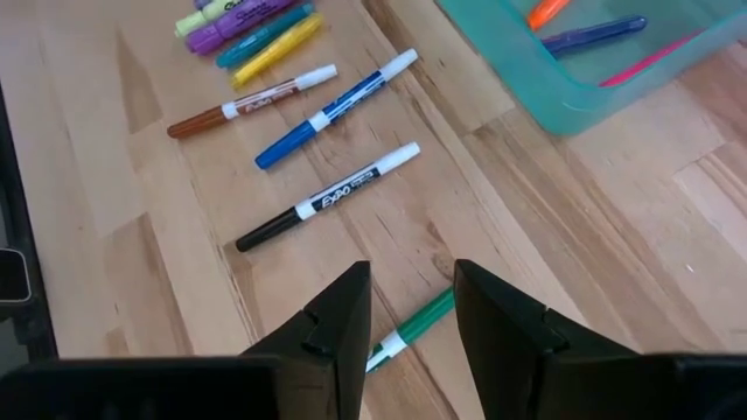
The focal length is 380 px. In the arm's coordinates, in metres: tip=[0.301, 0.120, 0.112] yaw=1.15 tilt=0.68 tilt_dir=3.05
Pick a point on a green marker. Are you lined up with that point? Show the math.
Green marker: pixel (417, 323)
Where the gripper would land, going straight down: (451, 297)
Gap right in the image ~ -0.019 m
Gap up in the image ~ -0.015 m
Image right, in the arm's axes = (cos(yaw), sin(yaw)) = (cos(1.15), sin(1.15)) = (0.408, 0.913)
Image up, in the arm's axes = (-sin(yaw), cos(yaw)) = (-0.913, 0.408)
Move = gap right * image right + gap up * image up = -0.019 * (0.408, 0.913) + (-0.015) * (-0.913, 0.408) = (0.006, -0.023) m
Target = tip + move = (0.301, 0.120) + (0.006, -0.023) = (0.307, 0.097) m
Distance to move = sqrt(0.006**2 + (-0.023)**2) = 0.024 m
Lined up (within 0.02 m)? 0.024 >= 0.02, so no
